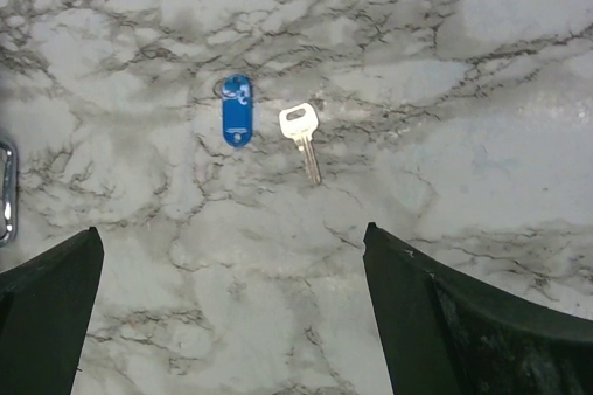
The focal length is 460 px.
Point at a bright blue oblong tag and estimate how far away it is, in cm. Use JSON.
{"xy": [238, 85], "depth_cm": 31.4}
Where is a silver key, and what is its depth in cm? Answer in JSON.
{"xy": [300, 126], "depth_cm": 29.8}
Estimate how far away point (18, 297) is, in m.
0.095
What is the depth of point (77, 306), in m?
0.128
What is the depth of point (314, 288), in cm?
30.0
